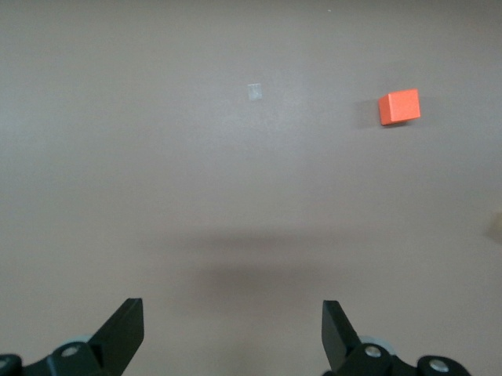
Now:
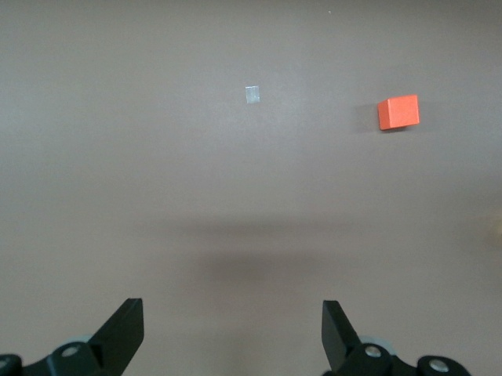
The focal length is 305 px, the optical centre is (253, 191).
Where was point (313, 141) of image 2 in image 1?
[315, 137]
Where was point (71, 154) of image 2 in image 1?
[75, 153]
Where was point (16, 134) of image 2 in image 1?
[20, 134]
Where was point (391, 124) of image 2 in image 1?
[392, 119]
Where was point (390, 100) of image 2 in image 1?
[390, 95]
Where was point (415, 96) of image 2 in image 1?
[415, 91]
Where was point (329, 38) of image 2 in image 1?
[329, 36]
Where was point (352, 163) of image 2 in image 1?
[354, 158]
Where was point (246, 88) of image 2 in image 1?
[249, 86]
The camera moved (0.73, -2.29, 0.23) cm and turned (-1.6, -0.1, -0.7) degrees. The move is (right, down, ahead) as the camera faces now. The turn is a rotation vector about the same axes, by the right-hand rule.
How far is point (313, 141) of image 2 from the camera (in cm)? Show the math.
Match in image 1: (315, 137)
Lens distortion: small
With the camera's turn undone = (315, 137) rotated by (1.6, 0.1, 0.7) degrees = (317, 129)
Disparity in y = 129 − 141 = -12 px
Pixels from centre = 129 − 191 = -62 px
Depth = (focal length × move down − pixels from centre × move ahead) / disparity = (305 × (-2.29) − (-62) × 0.23) / (-12) = (-698.45 − (-14.26)) / (-12) = -684.19 / (-12) = 57.0 cm
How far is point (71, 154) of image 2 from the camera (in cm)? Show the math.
Match in image 1: (75, 153)
Lens distortion: small
With the camera's turn undone = (75, 153) rotated by (1.6, 0.1, 0.7) degrees = (76, 142)
Disparity in y = 142 − 154 = -12 px
Pixels from centre = 142 − 191 = -49 px
Depth = (focal length × move down − pixels from centre × move ahead) / disparity = (305 × (-2.29) − (-49) × 0.23) / (-12) = (-698.45 − (-11.27)) / (-12) = -687.18 / (-12) = 57.3 cm
